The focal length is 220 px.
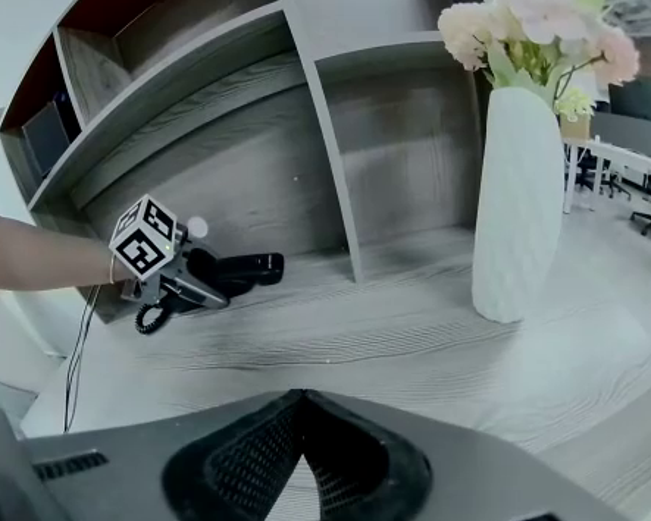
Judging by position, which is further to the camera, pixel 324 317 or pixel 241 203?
pixel 241 203

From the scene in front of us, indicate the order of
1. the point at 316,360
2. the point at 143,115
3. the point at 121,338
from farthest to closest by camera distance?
the point at 121,338 → the point at 143,115 → the point at 316,360

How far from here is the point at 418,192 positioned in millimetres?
367

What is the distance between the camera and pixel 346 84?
29.2cm

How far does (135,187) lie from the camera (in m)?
0.368

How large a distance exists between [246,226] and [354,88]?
30.2cm

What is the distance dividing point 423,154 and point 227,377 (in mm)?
425

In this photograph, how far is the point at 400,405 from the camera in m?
0.152

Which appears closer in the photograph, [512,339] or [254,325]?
[512,339]

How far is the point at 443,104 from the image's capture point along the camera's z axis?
29.7cm

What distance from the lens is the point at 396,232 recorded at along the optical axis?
1.319ft

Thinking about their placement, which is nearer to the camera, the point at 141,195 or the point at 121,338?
the point at 121,338

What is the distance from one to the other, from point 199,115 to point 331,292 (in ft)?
1.142

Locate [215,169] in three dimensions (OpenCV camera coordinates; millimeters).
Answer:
(-194, -167, 360)

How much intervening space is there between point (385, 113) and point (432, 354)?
336mm

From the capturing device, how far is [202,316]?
12.93 inches

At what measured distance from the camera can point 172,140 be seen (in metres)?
0.311

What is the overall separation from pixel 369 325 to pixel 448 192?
11.16 inches

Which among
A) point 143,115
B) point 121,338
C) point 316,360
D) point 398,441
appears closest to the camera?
point 398,441

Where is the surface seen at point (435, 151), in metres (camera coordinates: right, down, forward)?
(0.180, -0.179, 0.333)

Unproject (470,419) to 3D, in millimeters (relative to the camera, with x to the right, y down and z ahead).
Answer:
(112, 115, 127)

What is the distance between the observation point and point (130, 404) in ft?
0.626

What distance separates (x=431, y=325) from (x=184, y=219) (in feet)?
1.546
